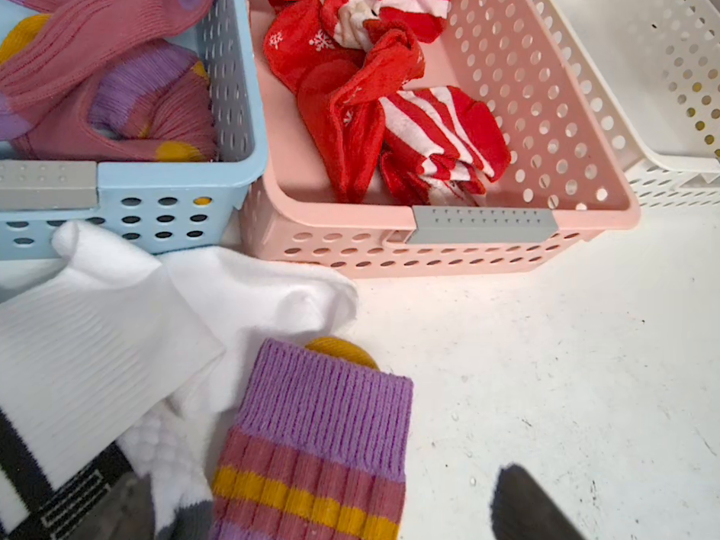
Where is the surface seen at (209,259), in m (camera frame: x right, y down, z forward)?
(-0.076, -0.006, 0.254)

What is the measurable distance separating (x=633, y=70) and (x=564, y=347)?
0.337 meters

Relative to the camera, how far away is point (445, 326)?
31.1 cm

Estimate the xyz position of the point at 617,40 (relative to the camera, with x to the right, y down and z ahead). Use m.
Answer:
(0.268, -0.228, 0.538)

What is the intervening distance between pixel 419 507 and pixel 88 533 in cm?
20.8

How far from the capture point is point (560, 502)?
29.3cm

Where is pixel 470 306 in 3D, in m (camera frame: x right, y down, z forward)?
(0.065, 0.019, 0.324)

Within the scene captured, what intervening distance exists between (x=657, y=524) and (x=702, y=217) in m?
0.261

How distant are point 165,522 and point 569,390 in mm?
236

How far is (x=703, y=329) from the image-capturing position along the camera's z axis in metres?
0.396

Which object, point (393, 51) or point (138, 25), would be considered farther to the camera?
point (393, 51)

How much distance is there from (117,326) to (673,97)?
0.522 metres

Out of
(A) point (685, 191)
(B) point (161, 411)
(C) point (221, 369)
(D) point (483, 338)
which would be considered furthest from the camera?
(A) point (685, 191)

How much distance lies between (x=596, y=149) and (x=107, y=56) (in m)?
0.270

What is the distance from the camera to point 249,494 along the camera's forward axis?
0.737 feet

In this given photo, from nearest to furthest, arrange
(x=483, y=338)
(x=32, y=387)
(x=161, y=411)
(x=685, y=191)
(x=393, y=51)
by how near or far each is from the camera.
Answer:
(x=32, y=387), (x=161, y=411), (x=393, y=51), (x=483, y=338), (x=685, y=191)

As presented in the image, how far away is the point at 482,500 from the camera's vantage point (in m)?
0.276

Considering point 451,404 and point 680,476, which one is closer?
point 451,404

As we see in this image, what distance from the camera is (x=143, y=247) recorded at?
0.245m

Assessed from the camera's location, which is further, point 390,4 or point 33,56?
point 390,4

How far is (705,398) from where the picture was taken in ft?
1.202

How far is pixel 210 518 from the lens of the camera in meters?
0.203

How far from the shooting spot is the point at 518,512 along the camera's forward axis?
9.3cm
